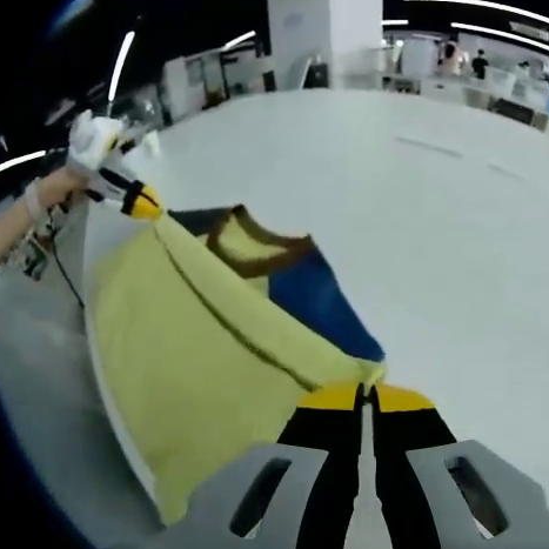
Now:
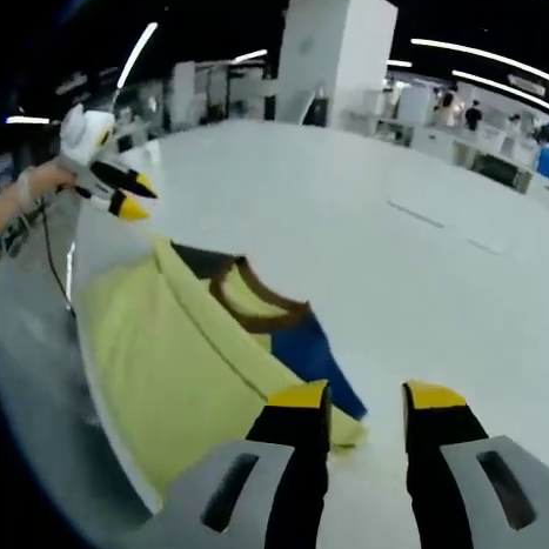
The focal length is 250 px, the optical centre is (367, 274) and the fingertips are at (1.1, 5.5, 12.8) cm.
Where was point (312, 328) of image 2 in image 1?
[314, 260]
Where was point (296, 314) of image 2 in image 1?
[297, 249]
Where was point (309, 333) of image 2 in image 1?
[311, 266]
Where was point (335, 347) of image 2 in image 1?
[341, 279]
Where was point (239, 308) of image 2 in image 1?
[236, 255]
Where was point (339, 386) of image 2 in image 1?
[350, 325]
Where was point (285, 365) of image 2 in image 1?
[286, 311]
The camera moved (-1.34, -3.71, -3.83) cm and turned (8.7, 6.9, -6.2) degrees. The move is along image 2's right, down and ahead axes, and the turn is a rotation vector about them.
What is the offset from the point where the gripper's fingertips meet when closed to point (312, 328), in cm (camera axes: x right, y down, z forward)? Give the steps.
Match in image 1: (314, 260)
Lens distortion: small
With the camera's turn undone = (314, 260) rotated by (-8.7, -6.9, 6.2) degrees = (281, 291)
Shift in y = 291 - 328 = -37 px
Pixels from centre = 291 - 274 = 17 px
Depth = (focal length * move down - pixels from centre * move ahead) / shift = (250 * (-3.71) - 17 * (-3.83)) / (-37) = (-927.5 - (-65.11)) / (-37) = -862.39 / (-37) = 23.3 cm
Right of the camera ~ -5.3 cm
Down from the camera ~ 5.2 cm
Offset = (right, down, depth) - fingertips = (-5.3, 5.2, 23.3) - (1.1, 5.5, 12.8) = (-6.4, -0.3, 10.5) cm
Between the fingers? no
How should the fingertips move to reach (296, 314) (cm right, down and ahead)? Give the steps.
Match in image 1: (297, 249)
Lens distortion: small
With the camera's turn undone = (297, 249) rotated by (-8.7, -6.9, 6.2) degrees = (265, 277)
Shift in y = 277 - 314 = -37 px
Pixels from centre = 277 - 274 = 3 px
Depth = (focal length * move down - pixels from centre * move ahead) / shift = (250 * (-3.71) - 3 * (-3.83)) / (-37) = (-927.5 - (-11.49)) / (-37) = -916.01 / (-37) = 24.8 cm
Right of the camera ~ -7.2 cm
Down from the camera ~ 4.1 cm
Offset = (right, down, depth) - fingertips = (-7.2, 4.1, 24.8) - (1.1, 5.5, 12.8) = (-8.3, -1.4, 12.0) cm
Between the fingers? no
